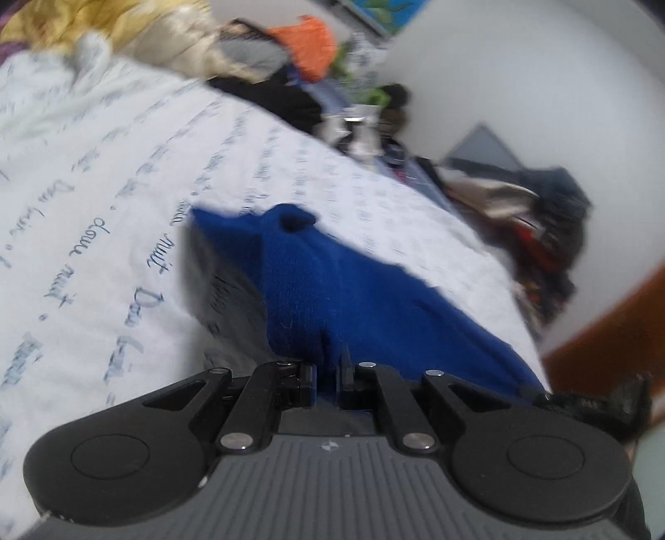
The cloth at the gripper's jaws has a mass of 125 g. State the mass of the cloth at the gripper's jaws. 125 g
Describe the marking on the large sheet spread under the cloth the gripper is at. The sheet is covered in rows of dark, cursive-style handwriting.
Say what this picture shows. A black gripper is at a blue cloth lying on a white sheet printed with writing, with piles of clothes and other items in the blurry background.
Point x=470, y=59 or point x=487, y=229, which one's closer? Point x=487, y=229.
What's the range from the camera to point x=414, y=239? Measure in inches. 24.2 in.
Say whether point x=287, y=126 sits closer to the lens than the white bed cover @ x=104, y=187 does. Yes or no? No.
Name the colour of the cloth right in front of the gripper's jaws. The cloth is a deep blue.
